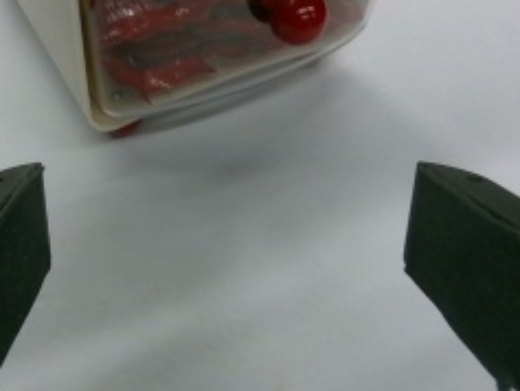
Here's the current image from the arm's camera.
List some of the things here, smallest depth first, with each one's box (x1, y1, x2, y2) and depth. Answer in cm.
red snack packet: [103, 31, 213, 99], 15.5 cm
red snack packet: [191, 4, 281, 66], 16.1 cm

